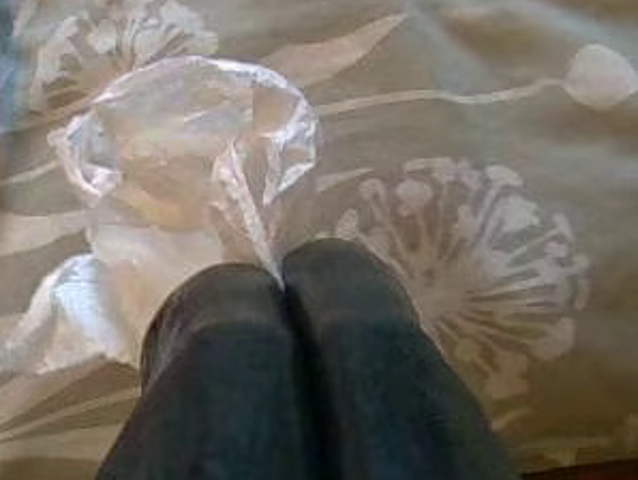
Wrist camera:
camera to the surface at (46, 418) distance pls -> The surface at (46, 418) sits about 0.263 m away.
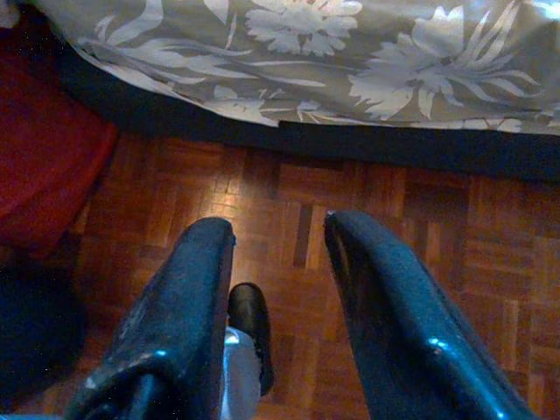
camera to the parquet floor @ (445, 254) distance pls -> The parquet floor @ (445, 254) sits about 0.694 m away.
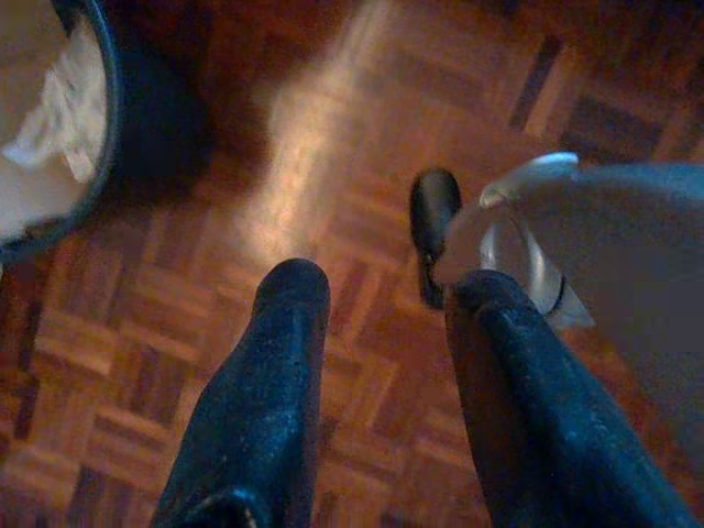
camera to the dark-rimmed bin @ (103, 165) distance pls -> The dark-rimmed bin @ (103, 165) sits about 0.355 m away.
